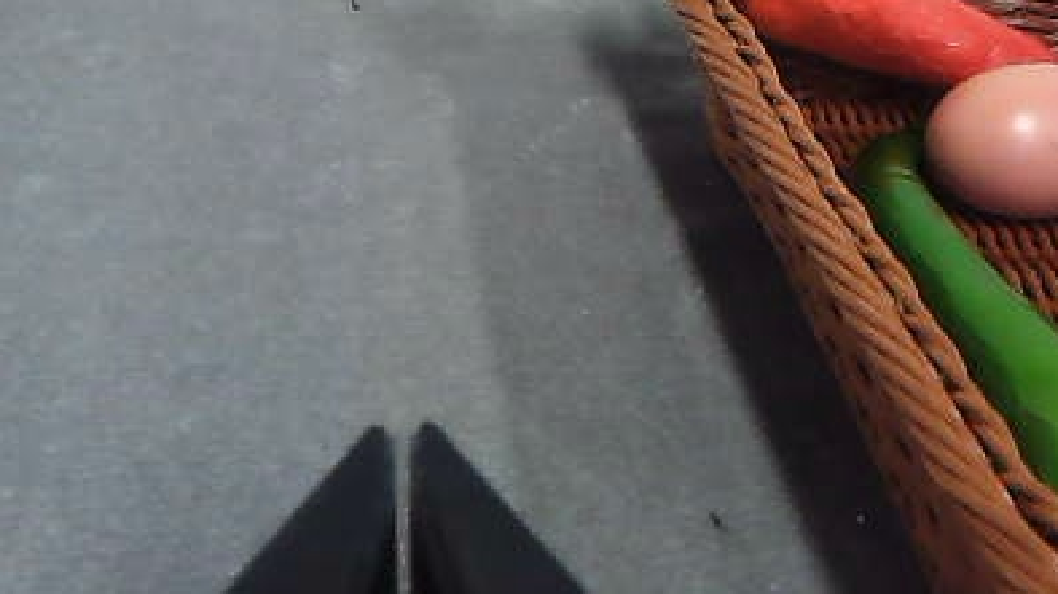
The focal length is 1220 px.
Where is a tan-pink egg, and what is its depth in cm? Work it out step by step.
Position in the image: (1035, 135)
Edges: (1035, 63), (1035, 216)
Apparent span = 216 − 63 = 153 px
Physical span ≈ 4.4 cm
Distance from the camera = focal length × physical span ÷ apparent span = 1220 × 4.4 ÷ 153 = 35.1 cm
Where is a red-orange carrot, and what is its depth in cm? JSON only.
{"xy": [898, 6], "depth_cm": 36.4}
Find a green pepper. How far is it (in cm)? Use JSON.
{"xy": [1011, 358], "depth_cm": 26.0}
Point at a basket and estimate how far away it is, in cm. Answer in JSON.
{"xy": [946, 436], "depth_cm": 21.0}
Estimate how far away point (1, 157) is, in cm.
37.3
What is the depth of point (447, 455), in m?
0.114
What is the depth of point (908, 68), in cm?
37.8
